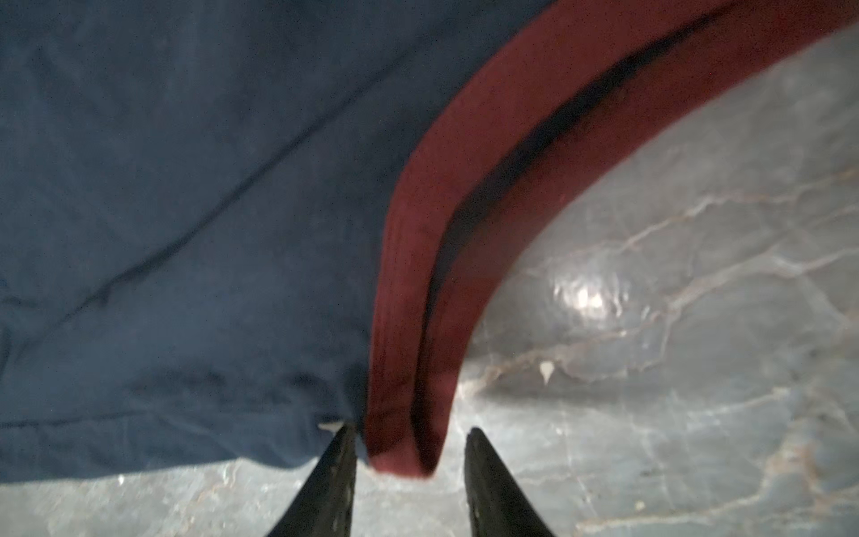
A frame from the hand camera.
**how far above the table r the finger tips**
The drop is 0.016 metres.

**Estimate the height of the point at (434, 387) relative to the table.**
Its height is 0.000 metres.

